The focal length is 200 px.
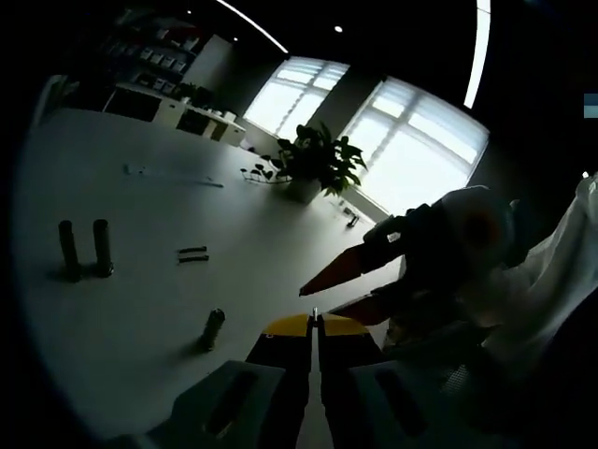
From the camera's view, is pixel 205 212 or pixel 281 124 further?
pixel 281 124

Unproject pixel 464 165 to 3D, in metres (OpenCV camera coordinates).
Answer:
(1.955, -0.800, 1.850)

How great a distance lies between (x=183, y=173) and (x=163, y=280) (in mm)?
364

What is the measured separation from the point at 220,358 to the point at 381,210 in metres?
2.41

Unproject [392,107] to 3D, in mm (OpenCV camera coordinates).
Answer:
(1168, -1723, 2255)

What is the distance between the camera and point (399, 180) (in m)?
2.29

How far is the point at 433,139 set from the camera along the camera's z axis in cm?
203.3

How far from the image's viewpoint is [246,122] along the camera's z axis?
3564mm

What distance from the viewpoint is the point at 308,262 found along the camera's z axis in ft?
1.49

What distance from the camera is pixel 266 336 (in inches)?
3.26

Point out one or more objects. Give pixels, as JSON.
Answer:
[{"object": "thin cotter pin", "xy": [314, 311]}]

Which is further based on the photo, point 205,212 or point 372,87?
point 372,87

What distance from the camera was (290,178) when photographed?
1.01 m

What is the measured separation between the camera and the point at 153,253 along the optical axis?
20.6cm

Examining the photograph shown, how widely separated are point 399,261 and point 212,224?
103.0cm

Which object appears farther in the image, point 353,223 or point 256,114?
point 256,114

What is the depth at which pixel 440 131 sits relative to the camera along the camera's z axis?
1.97 m

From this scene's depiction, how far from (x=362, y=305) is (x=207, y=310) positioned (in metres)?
0.18
